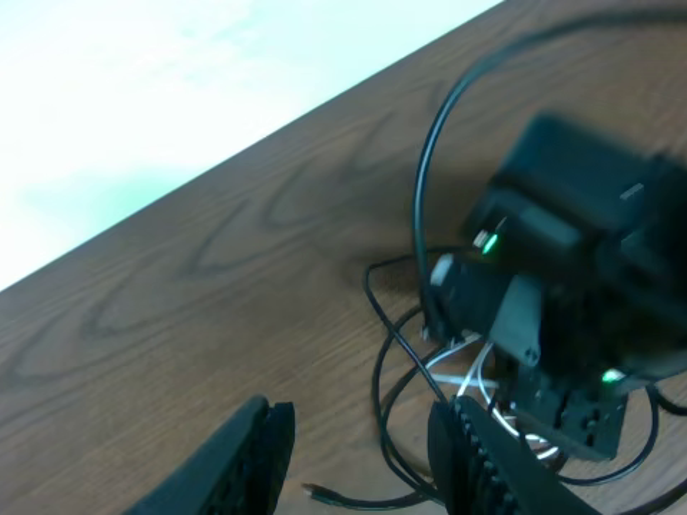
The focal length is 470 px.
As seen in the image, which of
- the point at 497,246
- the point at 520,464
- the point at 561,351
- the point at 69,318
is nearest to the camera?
the point at 520,464

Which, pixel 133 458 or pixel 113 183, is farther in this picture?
pixel 113 183

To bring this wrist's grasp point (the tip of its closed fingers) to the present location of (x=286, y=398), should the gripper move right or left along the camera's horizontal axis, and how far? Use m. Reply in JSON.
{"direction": "left", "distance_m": 0.053}

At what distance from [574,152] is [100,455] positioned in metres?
0.438

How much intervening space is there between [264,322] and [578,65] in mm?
484

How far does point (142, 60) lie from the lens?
1.345 feet

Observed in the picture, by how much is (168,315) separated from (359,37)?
1.213 ft

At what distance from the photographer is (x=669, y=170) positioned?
166mm

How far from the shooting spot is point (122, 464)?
1.329 ft

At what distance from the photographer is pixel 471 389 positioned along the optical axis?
39.7cm

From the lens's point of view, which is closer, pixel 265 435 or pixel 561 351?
pixel 265 435

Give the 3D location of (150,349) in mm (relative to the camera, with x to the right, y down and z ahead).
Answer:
(-184, 88, 450)

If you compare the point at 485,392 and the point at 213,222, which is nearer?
the point at 485,392

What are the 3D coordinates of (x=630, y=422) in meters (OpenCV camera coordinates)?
(0.237, 0.137, 0.372)

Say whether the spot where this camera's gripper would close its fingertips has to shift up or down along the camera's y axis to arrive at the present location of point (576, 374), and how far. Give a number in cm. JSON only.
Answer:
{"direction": "down", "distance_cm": 2.6}

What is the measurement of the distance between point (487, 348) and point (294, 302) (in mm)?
186

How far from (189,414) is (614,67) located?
2.002ft

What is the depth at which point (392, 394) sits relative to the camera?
40.5 cm

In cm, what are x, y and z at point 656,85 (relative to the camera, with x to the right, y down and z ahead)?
(36.9, -20.4, 53.0)

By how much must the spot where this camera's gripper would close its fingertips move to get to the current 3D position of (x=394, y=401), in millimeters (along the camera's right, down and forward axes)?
(42, 91, 307)

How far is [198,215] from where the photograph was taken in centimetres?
51.6

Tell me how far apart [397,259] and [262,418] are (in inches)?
15.40

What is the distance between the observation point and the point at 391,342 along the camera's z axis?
427 millimetres

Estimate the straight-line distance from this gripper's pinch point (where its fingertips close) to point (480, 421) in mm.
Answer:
27

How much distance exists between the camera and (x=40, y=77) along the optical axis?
14.81 inches

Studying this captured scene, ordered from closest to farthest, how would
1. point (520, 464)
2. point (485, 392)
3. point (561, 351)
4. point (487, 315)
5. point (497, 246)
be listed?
point (520, 464), point (497, 246), point (561, 351), point (487, 315), point (485, 392)

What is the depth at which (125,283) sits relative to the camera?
19.17 inches
